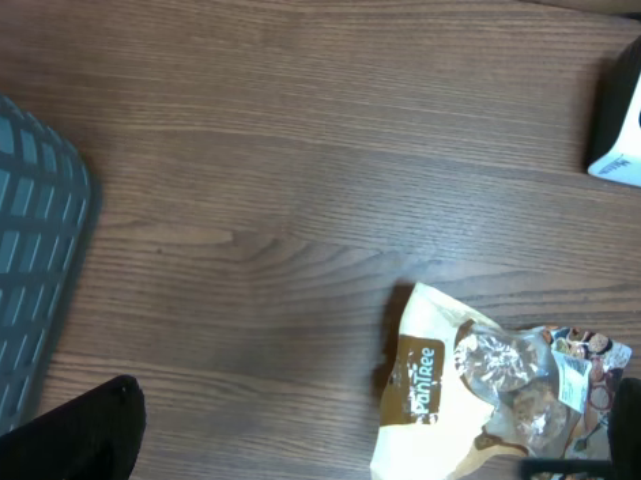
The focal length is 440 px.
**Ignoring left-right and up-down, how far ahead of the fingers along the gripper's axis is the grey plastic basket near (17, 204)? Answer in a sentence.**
For the fingertips to be even with the grey plastic basket near (17, 204), the arm must advance 0.184 m.

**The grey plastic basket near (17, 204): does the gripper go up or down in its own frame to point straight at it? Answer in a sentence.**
For pointing at the grey plastic basket near (17, 204), the required vertical shift in the gripper's own frame is down.

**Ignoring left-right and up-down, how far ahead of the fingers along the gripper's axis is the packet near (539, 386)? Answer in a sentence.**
For the fingertips to be even with the packet near (539, 386), the arm must advance 0.211 m.

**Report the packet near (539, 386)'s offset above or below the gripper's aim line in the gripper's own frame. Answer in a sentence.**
The up/down move of the end effector in its own frame that lines it up with the packet near (539, 386) is 0.197 m down.

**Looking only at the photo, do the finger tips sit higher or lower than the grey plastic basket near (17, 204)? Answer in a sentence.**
The finger tips are lower in the photo.

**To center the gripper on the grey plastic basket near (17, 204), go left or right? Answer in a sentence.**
In this image, the grey plastic basket near (17, 204) sits on the gripper's left.

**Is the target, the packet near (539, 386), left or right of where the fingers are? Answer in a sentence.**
Horizontally, the packet near (539, 386) is offset from the gripper to the right.

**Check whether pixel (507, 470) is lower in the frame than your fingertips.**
Yes.

